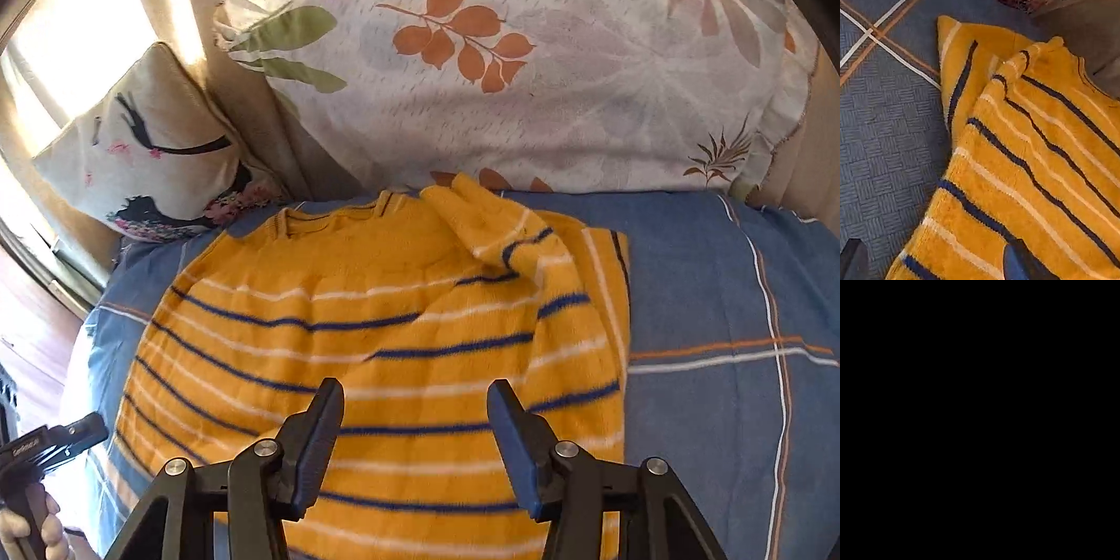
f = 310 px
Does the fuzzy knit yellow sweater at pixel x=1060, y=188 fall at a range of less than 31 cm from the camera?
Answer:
Yes
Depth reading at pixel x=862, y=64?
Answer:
Estimated at 19.1 cm.
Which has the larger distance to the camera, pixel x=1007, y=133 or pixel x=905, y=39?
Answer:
Pixel x=905, y=39, by depth.
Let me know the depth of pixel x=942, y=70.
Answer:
Around 21.3 cm.
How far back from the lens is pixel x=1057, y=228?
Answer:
Roughly 19.7 cm.
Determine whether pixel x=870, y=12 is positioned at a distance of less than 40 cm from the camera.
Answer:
Yes
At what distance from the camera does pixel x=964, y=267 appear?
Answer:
14.4 cm from the camera.
